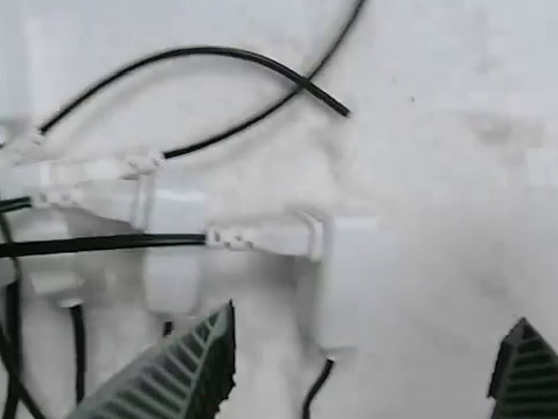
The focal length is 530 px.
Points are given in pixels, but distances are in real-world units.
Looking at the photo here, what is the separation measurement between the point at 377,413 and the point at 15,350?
0.154m

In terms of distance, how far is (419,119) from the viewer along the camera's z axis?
19.7cm

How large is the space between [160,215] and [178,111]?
0.169 feet

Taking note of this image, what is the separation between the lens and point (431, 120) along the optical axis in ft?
0.644

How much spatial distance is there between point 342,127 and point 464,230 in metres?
0.060

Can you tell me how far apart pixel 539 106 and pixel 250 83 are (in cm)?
10.5

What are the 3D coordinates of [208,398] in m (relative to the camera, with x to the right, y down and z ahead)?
(-0.014, 0.036, 0.100)

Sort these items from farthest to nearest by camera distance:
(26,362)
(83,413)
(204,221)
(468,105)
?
(26,362) > (468,105) > (204,221) > (83,413)

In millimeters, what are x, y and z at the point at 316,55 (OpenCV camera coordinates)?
(14, -56, 196)

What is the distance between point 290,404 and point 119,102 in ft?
0.460

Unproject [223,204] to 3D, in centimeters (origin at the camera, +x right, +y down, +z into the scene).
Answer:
(-2.2, -0.2, 20.7)

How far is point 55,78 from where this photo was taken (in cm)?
20.3

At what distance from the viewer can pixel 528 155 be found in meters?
0.196

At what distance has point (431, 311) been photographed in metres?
0.208

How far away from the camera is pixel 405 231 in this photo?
8.00 inches

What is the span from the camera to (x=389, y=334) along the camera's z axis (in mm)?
210

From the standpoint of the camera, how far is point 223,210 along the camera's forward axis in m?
0.207

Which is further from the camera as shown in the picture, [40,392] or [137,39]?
[40,392]

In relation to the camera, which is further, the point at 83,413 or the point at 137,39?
the point at 137,39

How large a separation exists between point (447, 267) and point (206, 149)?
4.08 inches

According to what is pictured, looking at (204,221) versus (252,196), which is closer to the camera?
(204,221)

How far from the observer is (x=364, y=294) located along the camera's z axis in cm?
18.2

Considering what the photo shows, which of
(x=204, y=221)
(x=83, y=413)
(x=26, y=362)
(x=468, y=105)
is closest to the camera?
(x=83, y=413)
